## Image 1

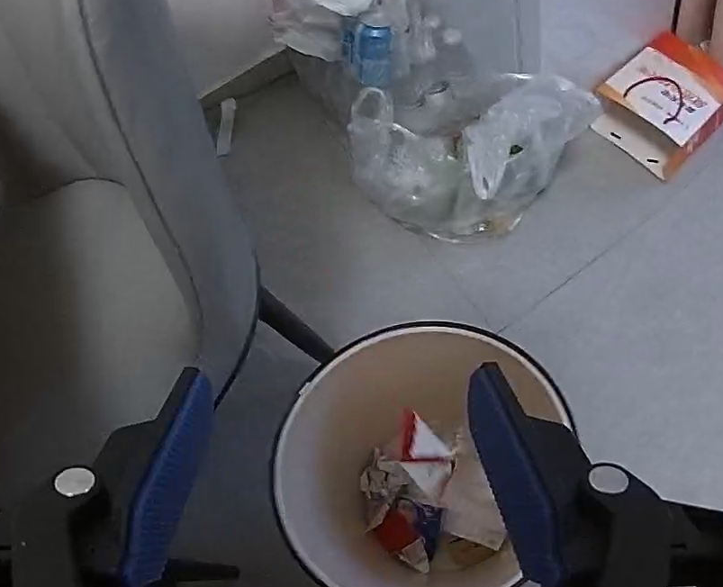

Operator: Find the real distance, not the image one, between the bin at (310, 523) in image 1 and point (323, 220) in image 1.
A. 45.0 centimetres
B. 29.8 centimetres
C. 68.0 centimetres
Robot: C
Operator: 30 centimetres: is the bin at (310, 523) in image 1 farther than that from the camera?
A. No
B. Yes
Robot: B
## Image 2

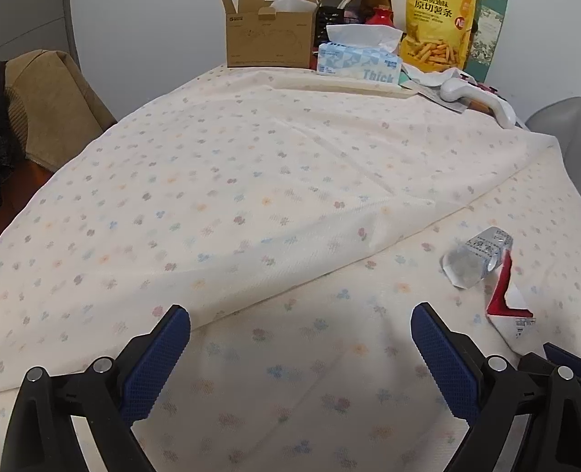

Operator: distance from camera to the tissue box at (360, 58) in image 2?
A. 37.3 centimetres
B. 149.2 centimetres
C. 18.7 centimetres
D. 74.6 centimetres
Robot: A
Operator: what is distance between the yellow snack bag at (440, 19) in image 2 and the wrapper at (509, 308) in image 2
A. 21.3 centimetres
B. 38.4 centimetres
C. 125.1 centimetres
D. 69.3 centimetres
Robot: D
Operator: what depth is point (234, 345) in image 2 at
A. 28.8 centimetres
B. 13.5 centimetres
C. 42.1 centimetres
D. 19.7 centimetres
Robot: B
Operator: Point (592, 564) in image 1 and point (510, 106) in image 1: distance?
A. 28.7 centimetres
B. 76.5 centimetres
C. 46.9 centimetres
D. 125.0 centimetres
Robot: B
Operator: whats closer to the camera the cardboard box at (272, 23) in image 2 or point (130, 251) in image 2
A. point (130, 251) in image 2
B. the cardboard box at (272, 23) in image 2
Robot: A
